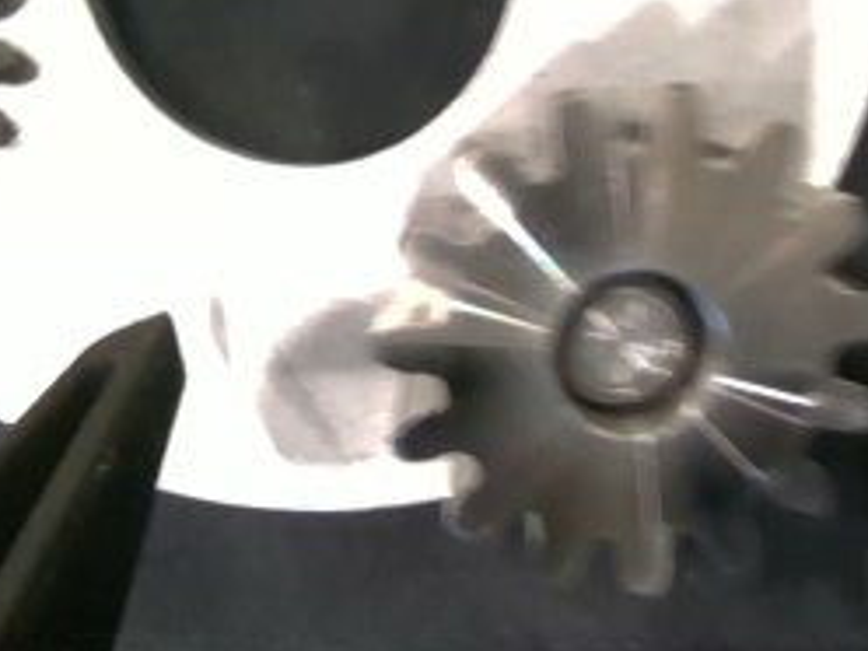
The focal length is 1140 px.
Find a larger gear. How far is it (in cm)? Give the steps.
Position in the image: (631, 320)
Edges: (404, 454), (862, 220)
Size in pixels = sqrt((862 - 404)^2 + (454 - 220)^2) = 514 px
True size ≈ 5.0 cm
Depth = focal length * true size / size in pixels = 1140 * 5.0 / 514 = 11.1 cm
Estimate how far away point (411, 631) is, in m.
0.162
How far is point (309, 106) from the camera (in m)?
0.142
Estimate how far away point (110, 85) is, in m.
0.134
